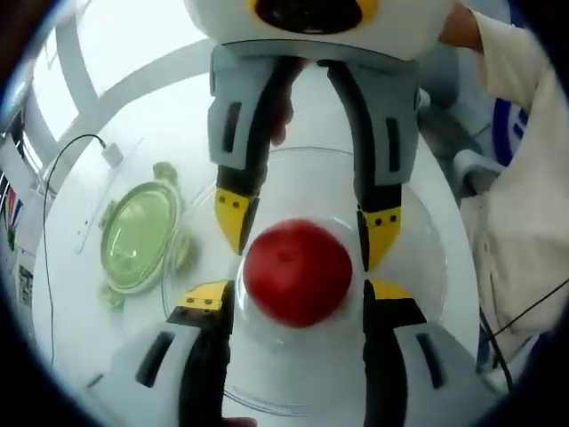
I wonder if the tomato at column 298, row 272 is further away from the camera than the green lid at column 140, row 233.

No.

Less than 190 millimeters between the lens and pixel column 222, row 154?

Yes.

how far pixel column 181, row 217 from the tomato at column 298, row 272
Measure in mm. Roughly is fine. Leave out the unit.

152

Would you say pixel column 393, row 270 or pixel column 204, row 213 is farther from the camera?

pixel column 204, row 213

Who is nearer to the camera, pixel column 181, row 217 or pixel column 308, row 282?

pixel column 308, row 282

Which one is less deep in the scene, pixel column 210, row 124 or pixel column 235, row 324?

pixel column 210, row 124

